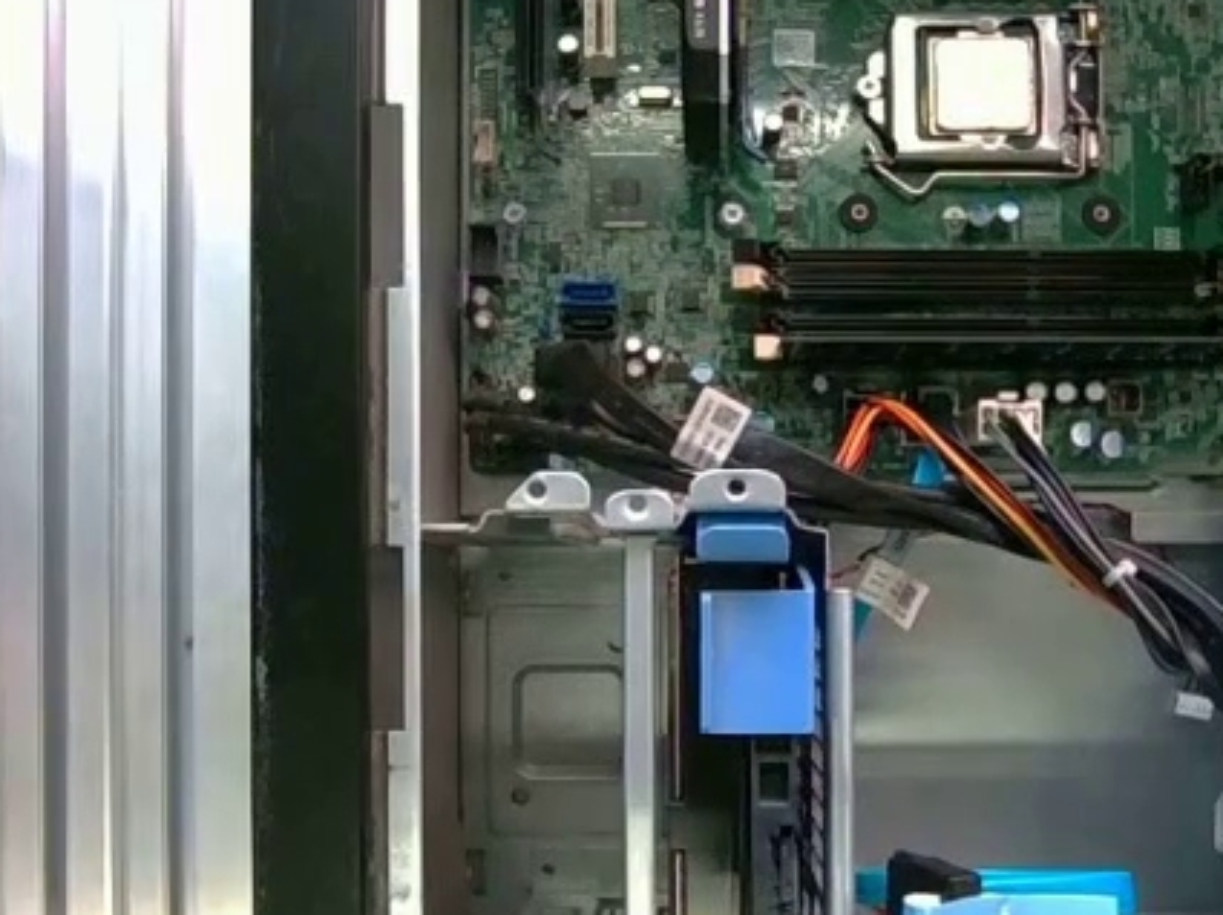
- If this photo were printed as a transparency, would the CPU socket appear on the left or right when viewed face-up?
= right
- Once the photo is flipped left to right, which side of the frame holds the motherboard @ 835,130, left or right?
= left
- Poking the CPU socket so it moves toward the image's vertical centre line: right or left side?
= right
